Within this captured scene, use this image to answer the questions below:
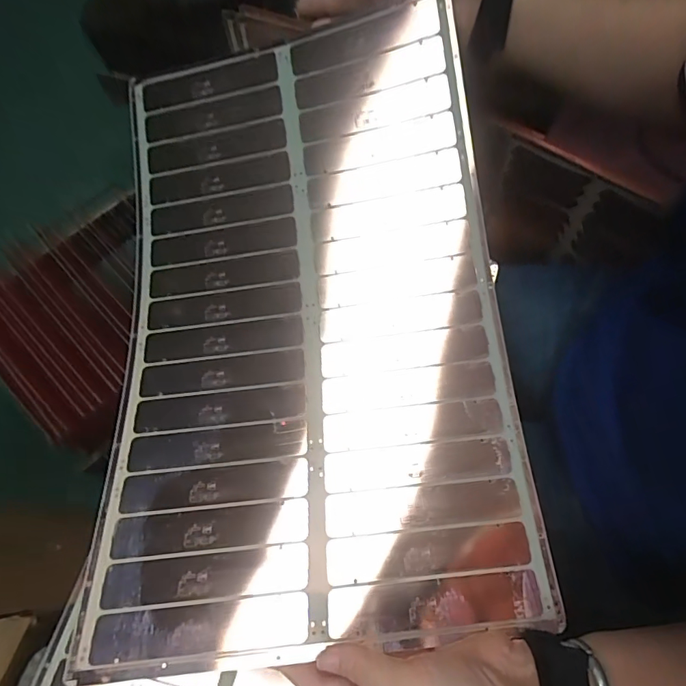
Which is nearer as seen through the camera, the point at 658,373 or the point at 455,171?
the point at 658,373

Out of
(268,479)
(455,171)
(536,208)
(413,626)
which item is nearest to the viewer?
(413,626)

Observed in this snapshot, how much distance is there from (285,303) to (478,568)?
0.26m

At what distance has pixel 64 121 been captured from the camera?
1172 millimetres

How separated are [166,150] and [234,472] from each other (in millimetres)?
314

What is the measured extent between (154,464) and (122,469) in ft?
0.08

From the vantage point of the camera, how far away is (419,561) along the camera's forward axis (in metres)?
0.29

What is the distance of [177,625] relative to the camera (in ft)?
0.95

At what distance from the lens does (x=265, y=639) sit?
27.6 centimetres

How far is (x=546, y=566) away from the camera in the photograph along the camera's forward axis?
0.908 ft

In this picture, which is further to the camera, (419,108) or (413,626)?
(419,108)

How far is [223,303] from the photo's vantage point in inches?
16.71

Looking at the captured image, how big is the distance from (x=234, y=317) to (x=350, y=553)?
0.22 m

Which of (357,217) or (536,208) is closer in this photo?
(357,217)

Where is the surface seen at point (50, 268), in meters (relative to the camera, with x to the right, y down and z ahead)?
(-0.453, -0.108, 0.812)

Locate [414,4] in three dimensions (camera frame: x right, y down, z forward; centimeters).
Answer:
(6.5, -28.4, 43.0)

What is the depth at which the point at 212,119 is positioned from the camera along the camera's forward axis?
477 millimetres

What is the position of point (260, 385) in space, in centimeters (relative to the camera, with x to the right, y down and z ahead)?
(-6.4, 3.7, 38.3)

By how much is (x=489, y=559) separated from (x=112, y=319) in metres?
0.69

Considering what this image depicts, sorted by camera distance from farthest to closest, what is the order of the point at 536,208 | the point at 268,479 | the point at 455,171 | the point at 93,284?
the point at 93,284 → the point at 536,208 → the point at 455,171 → the point at 268,479

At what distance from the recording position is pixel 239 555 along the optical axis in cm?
30.9

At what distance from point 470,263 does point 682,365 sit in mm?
180

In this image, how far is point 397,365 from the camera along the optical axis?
1.227 ft
